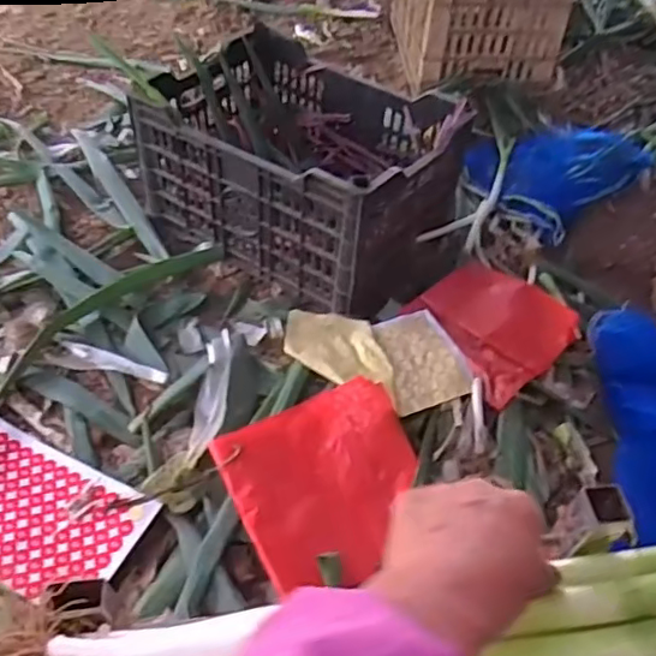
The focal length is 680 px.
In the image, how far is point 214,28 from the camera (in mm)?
1795

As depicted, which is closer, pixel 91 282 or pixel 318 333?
pixel 318 333

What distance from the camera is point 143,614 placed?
29.90 inches

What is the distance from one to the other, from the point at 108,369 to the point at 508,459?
0.584 m

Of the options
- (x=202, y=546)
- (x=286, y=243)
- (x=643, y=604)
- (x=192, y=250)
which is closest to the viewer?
(x=643, y=604)

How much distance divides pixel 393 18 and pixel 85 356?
52.53 inches

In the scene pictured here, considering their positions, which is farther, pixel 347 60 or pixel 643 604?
pixel 347 60

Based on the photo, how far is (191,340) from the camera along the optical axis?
1046 mm

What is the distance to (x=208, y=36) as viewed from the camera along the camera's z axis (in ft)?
5.794

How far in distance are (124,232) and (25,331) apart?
0.849 ft

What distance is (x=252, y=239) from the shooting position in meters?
1.102

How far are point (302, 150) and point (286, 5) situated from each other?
2.765 ft

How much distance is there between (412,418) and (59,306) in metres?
0.575

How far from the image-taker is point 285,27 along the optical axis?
184.0 centimetres

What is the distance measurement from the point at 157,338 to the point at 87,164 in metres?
0.464

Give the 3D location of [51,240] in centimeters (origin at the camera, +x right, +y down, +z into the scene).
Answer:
(-46.7, -14.7, 115.1)

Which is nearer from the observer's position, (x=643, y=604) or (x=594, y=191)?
(x=643, y=604)

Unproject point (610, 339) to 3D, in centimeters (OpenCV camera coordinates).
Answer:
(43.9, 1.8, 106.0)

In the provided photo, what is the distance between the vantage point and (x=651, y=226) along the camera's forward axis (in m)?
1.293

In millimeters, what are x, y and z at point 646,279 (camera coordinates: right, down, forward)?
(585, -89, 1251)

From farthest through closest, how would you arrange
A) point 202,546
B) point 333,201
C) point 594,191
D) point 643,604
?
point 594,191 → point 333,201 → point 202,546 → point 643,604

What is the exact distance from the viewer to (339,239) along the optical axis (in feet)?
3.231

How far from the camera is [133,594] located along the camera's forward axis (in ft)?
2.554
